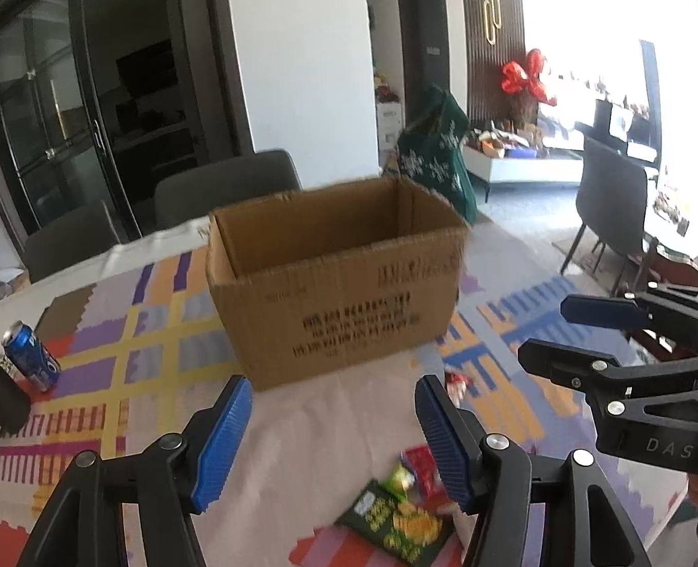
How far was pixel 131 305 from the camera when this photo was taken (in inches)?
17.74

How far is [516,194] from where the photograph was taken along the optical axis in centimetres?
243.6

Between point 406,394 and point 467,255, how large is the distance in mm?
280

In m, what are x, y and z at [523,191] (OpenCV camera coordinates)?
(1.596, -0.848, 2.473)

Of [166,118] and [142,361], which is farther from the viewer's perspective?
[166,118]

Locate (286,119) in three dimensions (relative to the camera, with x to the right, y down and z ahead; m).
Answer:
(-0.275, -0.745, 1.267)

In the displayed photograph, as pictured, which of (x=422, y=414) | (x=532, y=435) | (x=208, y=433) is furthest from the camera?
(x=532, y=435)

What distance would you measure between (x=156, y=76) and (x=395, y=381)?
3.701m

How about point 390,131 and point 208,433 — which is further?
point 390,131

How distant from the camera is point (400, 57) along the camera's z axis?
2.834m

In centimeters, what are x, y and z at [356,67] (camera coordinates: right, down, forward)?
(4.6, -99.7, 120.4)

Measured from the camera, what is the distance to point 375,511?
205 mm

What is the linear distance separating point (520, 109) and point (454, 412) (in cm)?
294.1

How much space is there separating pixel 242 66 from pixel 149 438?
137.2 centimetres

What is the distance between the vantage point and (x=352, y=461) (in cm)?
25.3

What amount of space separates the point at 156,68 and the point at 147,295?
336.0 centimetres

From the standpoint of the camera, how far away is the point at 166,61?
7.424 feet

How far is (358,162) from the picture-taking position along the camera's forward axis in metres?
1.514

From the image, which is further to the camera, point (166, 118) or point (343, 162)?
point (166, 118)

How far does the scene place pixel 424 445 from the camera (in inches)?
9.79

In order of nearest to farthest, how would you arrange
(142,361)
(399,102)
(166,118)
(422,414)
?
(422,414)
(142,361)
(166,118)
(399,102)

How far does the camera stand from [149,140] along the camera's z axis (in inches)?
100.49

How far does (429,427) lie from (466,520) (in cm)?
17.0
